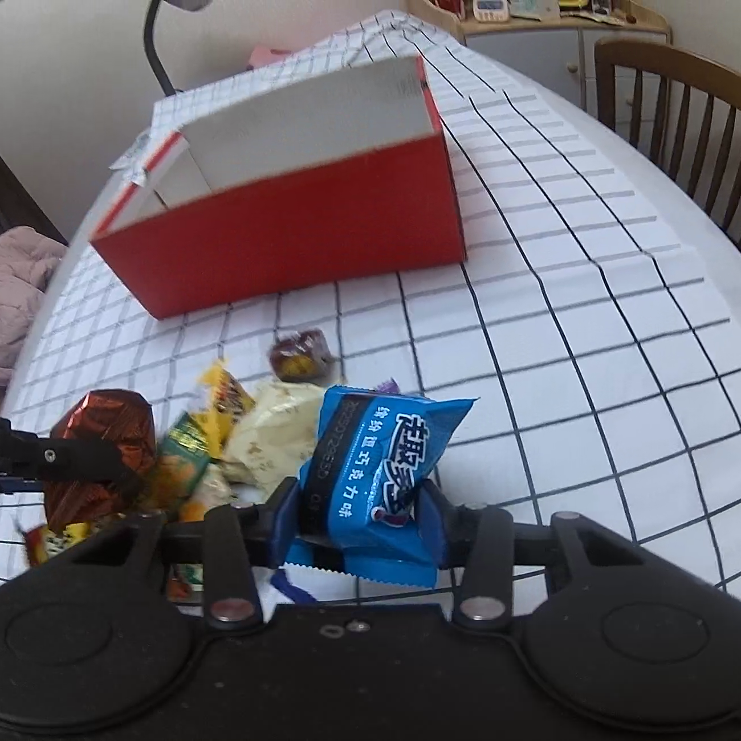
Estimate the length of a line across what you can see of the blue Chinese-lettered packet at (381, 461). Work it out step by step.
True span: about 6.4 cm
Opposite edges: (357, 575), (395, 395)
Span in the image = sqrt((395 - 357)^2 + (575 - 395)^2) = 184 px
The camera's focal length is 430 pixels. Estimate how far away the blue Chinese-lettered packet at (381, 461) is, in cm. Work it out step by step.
Depth = focal length * true span / span in the image = 430 * 6.4 / 184 = 15.0 cm
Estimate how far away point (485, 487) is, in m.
0.214
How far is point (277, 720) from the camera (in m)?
0.037
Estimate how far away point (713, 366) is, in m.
0.202
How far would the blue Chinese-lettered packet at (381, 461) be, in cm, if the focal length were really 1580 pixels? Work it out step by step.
Depth = focal length * true span / span in the image = 1580 * 6.4 / 184 = 55.0 cm
